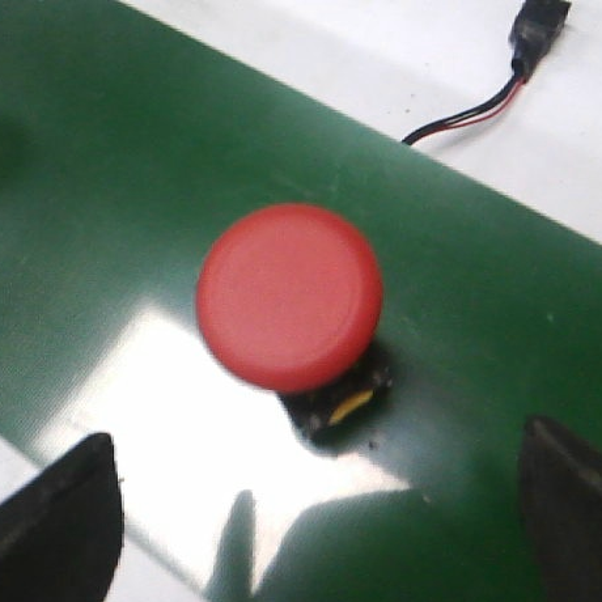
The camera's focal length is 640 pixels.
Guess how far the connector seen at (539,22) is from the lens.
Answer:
Approximately 29.3 centimetres.
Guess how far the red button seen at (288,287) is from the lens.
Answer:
Approximately 12.8 centimetres.
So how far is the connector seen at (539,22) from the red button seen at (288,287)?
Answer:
approx 23.1 centimetres
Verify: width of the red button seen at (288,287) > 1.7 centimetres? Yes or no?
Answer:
Yes.
